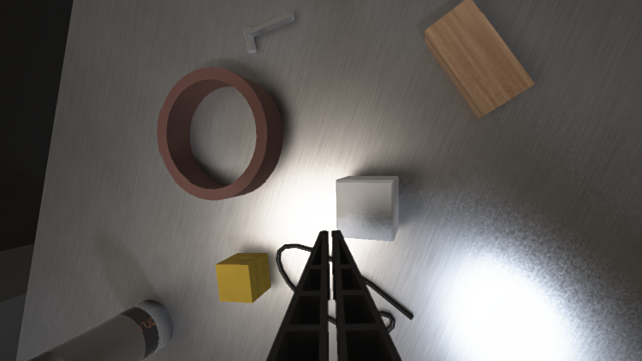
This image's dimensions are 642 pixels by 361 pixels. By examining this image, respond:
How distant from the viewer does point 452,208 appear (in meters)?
0.19

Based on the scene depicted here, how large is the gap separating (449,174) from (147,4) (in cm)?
27.0

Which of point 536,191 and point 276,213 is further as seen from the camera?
point 276,213

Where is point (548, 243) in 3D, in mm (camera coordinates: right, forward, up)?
(130, 176, -36)

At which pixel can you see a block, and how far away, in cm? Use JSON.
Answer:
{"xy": [368, 207], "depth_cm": 17.2}

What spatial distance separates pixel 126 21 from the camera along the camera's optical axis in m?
0.26

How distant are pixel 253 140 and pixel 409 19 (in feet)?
0.44

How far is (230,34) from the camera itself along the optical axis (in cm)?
23.1

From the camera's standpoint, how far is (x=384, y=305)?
0.21 metres

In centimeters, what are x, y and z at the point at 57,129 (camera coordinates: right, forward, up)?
(-25.7, 30.0, 4.9)

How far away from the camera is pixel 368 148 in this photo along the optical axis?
204mm

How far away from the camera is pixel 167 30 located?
0.817 feet

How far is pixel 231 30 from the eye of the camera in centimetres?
23.0

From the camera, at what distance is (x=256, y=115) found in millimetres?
202

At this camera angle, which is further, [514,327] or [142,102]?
[142,102]

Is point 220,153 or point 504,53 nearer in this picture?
point 504,53

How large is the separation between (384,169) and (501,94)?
0.08 m

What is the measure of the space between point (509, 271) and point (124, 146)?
312mm
